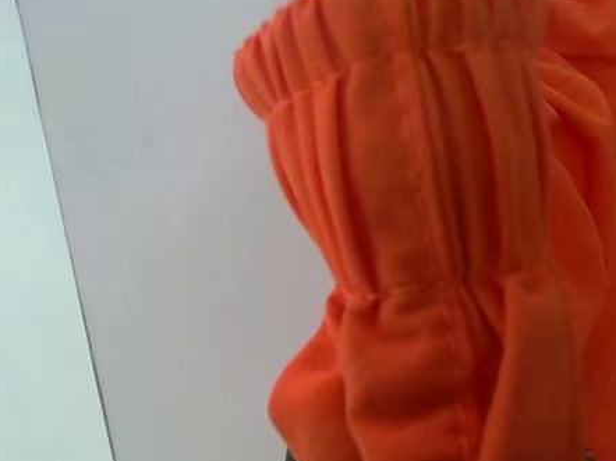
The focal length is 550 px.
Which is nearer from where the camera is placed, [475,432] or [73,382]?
[475,432]

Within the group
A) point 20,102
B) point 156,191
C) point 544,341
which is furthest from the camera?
point 20,102

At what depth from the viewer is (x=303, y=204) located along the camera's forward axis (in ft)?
0.27

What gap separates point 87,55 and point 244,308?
24.0cm

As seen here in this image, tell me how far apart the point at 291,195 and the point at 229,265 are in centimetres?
20.3

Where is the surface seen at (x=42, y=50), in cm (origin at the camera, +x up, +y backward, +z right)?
(13.3, -42.9, -19.7)

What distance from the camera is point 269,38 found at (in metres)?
0.08

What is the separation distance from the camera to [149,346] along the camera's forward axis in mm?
296

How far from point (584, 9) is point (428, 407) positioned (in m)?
0.13

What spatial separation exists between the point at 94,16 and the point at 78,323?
220 mm

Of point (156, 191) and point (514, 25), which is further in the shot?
point (156, 191)

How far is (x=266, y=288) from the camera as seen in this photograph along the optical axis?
0.872 ft

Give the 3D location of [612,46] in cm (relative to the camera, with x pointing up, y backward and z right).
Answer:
(5.0, -14.3, 8.2)

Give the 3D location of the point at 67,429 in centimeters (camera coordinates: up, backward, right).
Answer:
(-11.8, -32.6, -14.2)

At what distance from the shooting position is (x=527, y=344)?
6.6cm

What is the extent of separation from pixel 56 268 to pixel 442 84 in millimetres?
345

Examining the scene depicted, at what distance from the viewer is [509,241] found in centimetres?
7.1

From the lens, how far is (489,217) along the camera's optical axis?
0.235ft

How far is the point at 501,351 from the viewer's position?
0.07 m

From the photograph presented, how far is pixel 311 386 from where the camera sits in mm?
79

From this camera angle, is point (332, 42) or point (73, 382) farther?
point (73, 382)

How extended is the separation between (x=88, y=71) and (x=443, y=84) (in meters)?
0.37

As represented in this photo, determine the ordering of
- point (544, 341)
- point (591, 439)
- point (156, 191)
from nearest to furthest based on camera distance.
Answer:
point (544, 341)
point (591, 439)
point (156, 191)
